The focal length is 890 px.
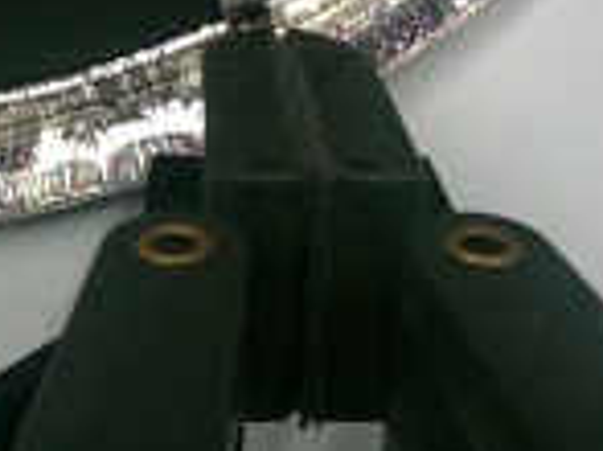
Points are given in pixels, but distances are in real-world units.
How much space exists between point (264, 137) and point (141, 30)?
0.025m

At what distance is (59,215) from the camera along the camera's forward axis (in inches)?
3.90

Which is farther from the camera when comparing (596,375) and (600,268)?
(600,268)

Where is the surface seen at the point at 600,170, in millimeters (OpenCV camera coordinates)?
(36, -7, 113)

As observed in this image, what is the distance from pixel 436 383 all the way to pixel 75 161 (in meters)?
0.046

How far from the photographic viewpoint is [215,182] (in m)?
0.080

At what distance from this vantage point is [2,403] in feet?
0.210

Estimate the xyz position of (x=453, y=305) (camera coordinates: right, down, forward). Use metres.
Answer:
(0.011, 0.006, 0.069)

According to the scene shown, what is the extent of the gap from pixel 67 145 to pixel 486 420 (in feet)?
0.181

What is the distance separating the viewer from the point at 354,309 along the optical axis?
3.27 inches

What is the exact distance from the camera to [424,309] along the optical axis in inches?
2.86

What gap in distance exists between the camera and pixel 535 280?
0.235 feet

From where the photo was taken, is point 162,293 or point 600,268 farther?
point 600,268

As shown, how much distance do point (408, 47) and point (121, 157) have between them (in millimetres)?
36

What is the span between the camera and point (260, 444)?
0.099 m

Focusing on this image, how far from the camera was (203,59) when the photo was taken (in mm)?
98

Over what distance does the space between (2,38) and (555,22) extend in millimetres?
72

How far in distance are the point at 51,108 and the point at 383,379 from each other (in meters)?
0.046

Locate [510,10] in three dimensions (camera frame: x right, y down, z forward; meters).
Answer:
(0.027, -0.029, 0.118)

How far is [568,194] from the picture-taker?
0.112m
